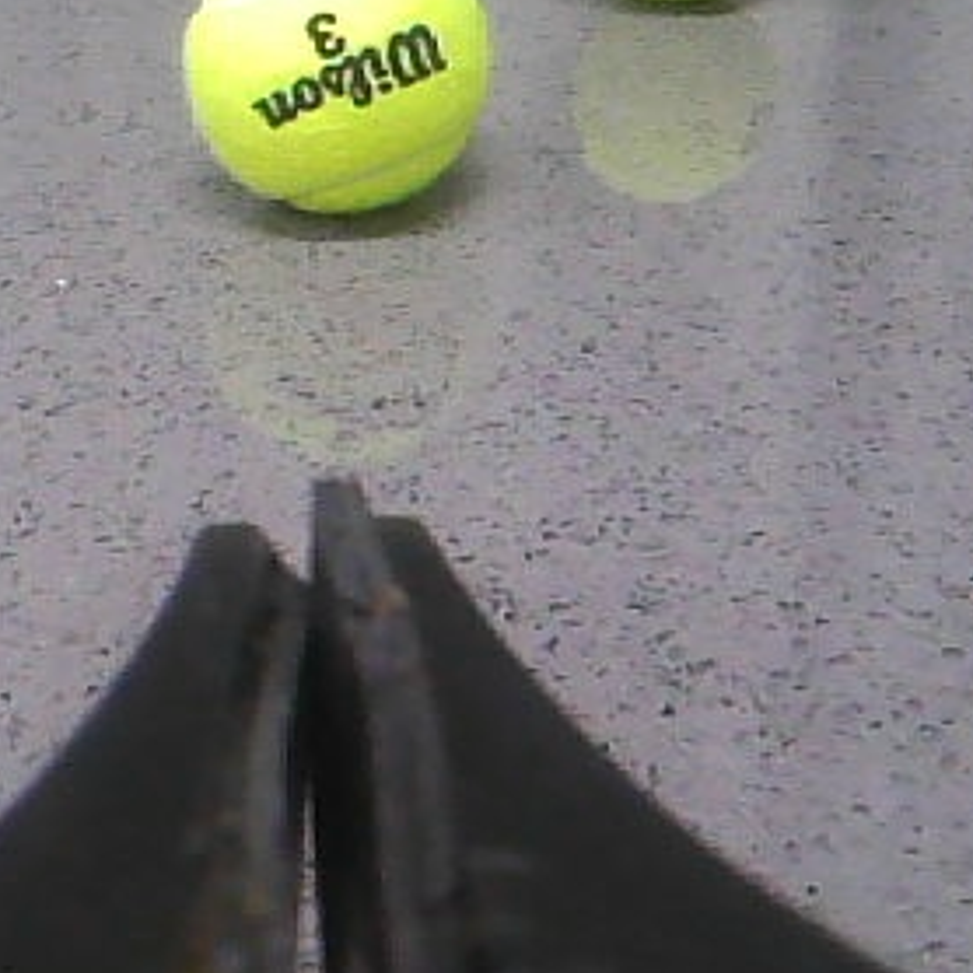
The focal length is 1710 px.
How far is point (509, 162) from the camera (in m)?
0.412
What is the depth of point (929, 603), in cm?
24.8
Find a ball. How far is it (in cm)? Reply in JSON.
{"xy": [341, 33], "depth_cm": 35.2}
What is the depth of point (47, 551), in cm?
27.1
